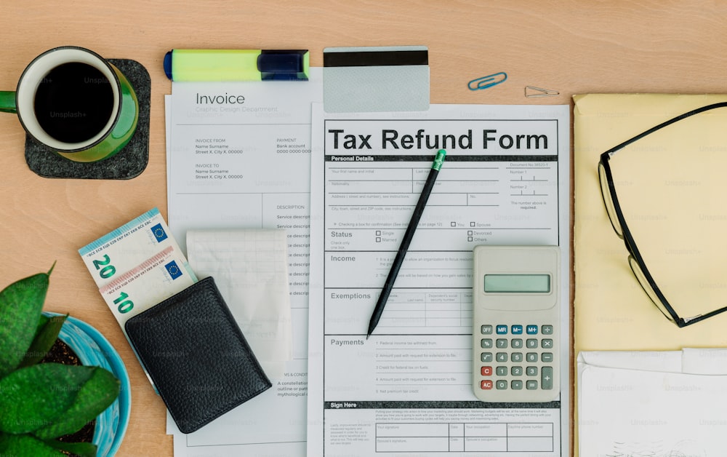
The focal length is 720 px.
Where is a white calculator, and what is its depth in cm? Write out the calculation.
Pixel: (516, 324)
Edge pixels: (516, 247), (516, 401)
Apparent size = 401 - 247 = 154 px
Physical size ≈ 12.3 cm
Depth = focal length × physical size / apparent size = 720 × 12.3 / 154 = 57.5 cm
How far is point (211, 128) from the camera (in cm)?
58.8
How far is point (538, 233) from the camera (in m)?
0.59
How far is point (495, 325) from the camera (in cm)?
57.7
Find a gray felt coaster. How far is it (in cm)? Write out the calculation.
Pixel: (115, 162)
Edge pixels: (44, 177), (150, 98)
Apparent size = √((150 - 44)² + (177 - 98)²) = 132 px
Physical size ≈ 10.7 cm
Depth = focal length × physical size / apparent size = 720 × 10.7 / 132 = 58.4 cm
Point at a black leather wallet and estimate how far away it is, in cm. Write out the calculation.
Pixel: (195, 356)
Edge pixels: (165, 300), (226, 411)
Apparent size = √((226 - 165)² + (411 - 300)²) = 127 px
Physical size ≈ 9.9 cm
Depth = focal length × physical size / apparent size = 720 × 9.9 / 127 = 56.1 cm
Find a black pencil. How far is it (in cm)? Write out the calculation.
Pixel: (406, 241)
Edge pixels: (367, 338), (443, 149)
Apparent size = √((443 - 367)² + (338 - 149)²) = 204 px
Physical size ≈ 16.4 cm
Depth = focal length × physical size / apparent size = 720 × 16.4 / 204 = 57.9 cm
